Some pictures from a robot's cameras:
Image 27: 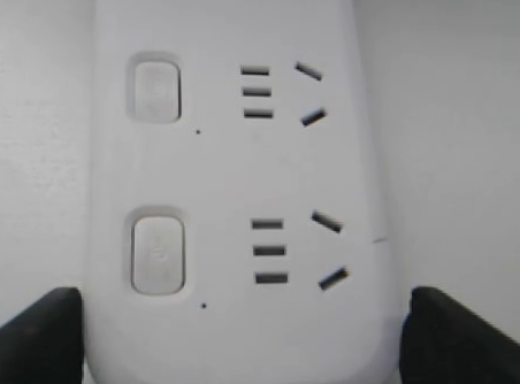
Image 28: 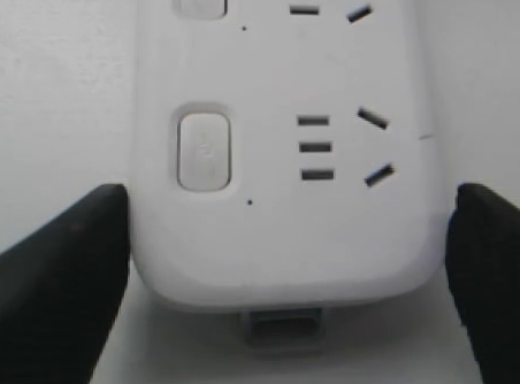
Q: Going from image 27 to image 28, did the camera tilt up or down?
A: down
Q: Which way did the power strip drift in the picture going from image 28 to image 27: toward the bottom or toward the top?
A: toward the bottom
